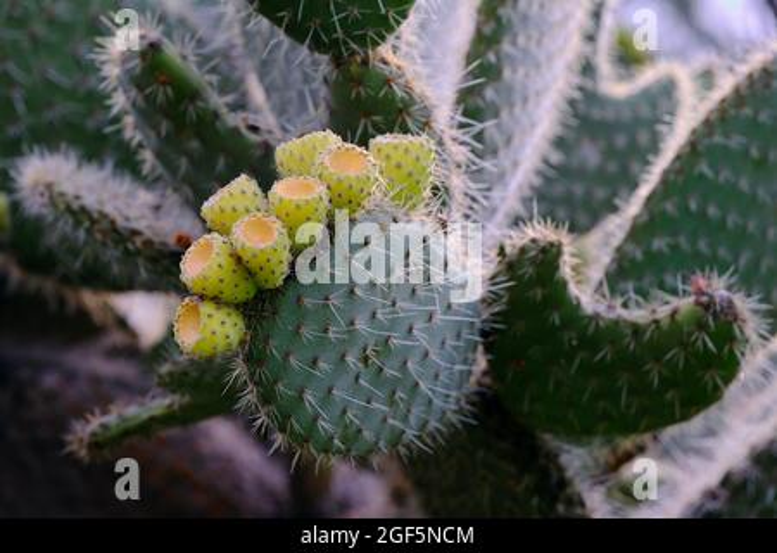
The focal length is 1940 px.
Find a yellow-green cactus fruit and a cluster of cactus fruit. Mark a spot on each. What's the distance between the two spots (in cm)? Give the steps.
Yellow-green cactus fruit: pixel (263, 249), depth ≈ 102.7 cm
Cluster of cactus fruit: pixel (282, 222), depth ≈ 104.5 cm
Gap across the image ≈ 1.8 cm
Depth gap = 104.5 − 102.7 = 1.8 cm
Total distance = √(gap across the image² + depth gap²) = √(1.8² + 1.8²) = 2.5 cm
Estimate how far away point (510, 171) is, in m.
1.396
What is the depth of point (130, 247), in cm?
136.3
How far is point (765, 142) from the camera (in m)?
1.430
